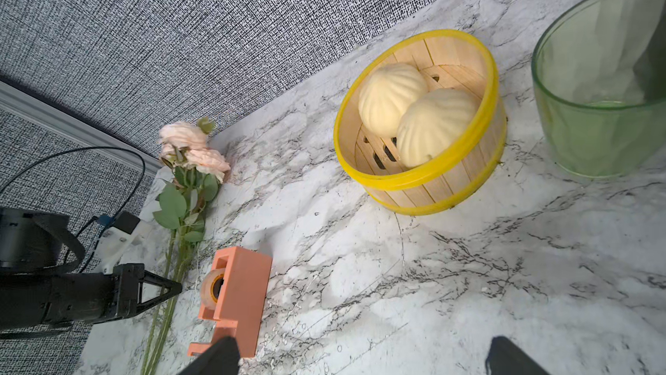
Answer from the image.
1. Sorting the image centre and the tape roll by x ascending, which comes first, the object or the centre?
(A) the centre (B) the object
B
2. Which direction, left or right, do you sweep the tape roll to get it farther from the gripper, as the camera sees it?
(A) right (B) left
B
3. Going by the picture, should the yellow-rimmed steamer basket seen at (450, 57) be shifted right or left to make it more off-centre?
(A) right (B) left
A
